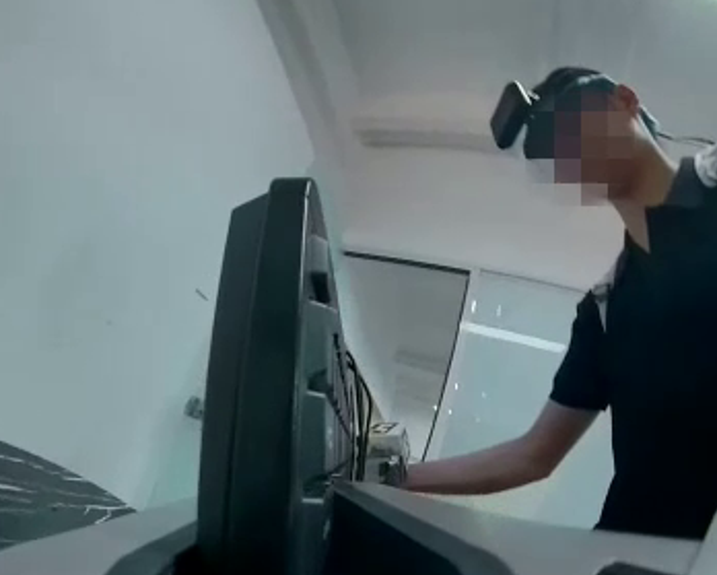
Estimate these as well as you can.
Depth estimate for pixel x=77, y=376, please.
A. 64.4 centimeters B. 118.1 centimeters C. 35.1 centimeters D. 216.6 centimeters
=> A
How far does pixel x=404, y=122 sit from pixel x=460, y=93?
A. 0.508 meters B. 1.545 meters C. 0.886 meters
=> A
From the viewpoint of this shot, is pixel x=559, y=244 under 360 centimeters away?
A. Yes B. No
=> A
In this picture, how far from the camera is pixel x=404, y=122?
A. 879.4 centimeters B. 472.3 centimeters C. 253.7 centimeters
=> C
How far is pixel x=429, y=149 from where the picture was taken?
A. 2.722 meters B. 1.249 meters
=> A
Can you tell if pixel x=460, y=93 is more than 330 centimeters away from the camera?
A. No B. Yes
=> A
